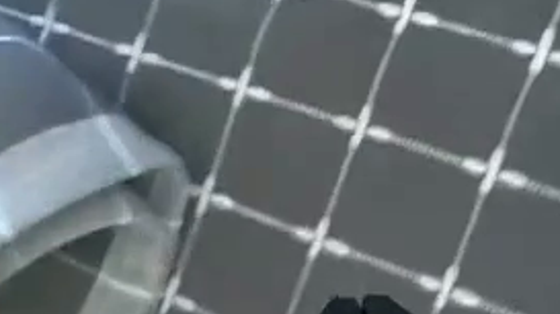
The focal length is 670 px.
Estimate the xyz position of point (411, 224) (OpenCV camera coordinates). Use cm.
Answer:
(3.3, 1.7, 16.7)

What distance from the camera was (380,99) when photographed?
0.172 meters

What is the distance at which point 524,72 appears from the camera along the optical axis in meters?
0.162

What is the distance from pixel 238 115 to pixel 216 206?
0.026m

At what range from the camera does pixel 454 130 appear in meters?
0.166

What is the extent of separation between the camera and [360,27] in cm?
17.6

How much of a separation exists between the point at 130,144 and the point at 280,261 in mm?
50

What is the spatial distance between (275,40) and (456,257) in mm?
75

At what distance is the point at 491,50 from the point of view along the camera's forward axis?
0.165 meters

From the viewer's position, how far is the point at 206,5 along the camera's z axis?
190 mm

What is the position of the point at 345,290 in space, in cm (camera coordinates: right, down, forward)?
(1.7, 3.5, 17.1)

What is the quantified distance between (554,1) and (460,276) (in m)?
0.070

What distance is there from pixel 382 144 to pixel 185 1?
2.76 inches

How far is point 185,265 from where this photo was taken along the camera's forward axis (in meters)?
0.186

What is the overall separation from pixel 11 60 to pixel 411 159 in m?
0.106

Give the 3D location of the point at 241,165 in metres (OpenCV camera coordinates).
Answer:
(-0.011, 0.003, 0.183)

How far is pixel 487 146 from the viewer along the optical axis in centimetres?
16.3

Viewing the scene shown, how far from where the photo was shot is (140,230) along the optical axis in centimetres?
18.8
